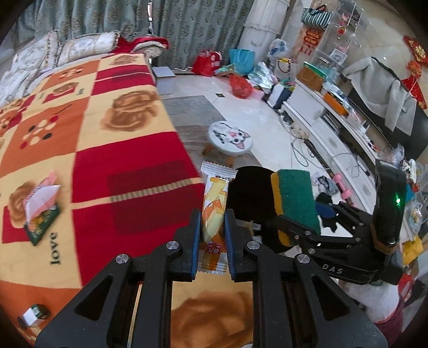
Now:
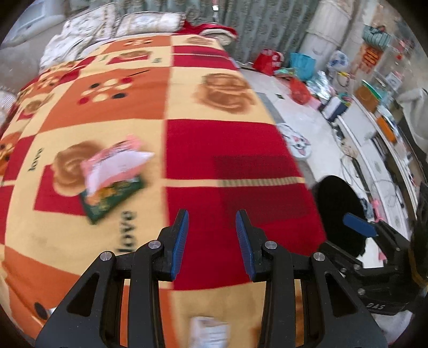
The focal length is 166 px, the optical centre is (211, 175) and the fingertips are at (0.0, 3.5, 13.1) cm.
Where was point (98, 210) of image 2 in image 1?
[36, 235]
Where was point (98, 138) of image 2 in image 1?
[33, 178]
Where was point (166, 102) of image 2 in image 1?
[79, 135]
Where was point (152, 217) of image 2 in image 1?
[66, 235]
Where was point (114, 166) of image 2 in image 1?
[38, 200]
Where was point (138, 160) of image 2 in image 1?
[51, 192]
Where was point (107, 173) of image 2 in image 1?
[35, 206]
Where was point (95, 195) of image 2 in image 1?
[31, 224]
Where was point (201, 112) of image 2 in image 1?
[104, 137]
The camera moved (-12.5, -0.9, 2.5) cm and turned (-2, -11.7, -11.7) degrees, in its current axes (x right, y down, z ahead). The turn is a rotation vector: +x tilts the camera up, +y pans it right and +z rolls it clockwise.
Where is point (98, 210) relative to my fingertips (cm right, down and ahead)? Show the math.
Same point in image 1: (36, 235)
Lens distortion: too large to triangulate
Depth ≈ 16.6 cm
Right of the camera ≈ -14.1 cm
Down from the camera ≈ 4.4 cm
From the fingertips = (right, down, depth) - fingertips = (-14.1, 4.4, 16.6) - (0.0, 3.5, 13.1) = (-14.1, 0.9, 3.5) cm
Between the fingers? no
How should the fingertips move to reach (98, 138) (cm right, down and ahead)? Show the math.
Same point in image 1: (33, 178)
Lens distortion: too large to triangulate
Depth ≈ 23.2 cm
Right of the camera ≈ -19.5 cm
Down from the camera ≈ -6.3 cm
From the fingertips = (right, down, depth) - fingertips = (-19.5, -6.3, 23.2) - (0.0, 3.5, 13.1) = (-19.5, -9.8, 10.1) cm
Between the fingers? no
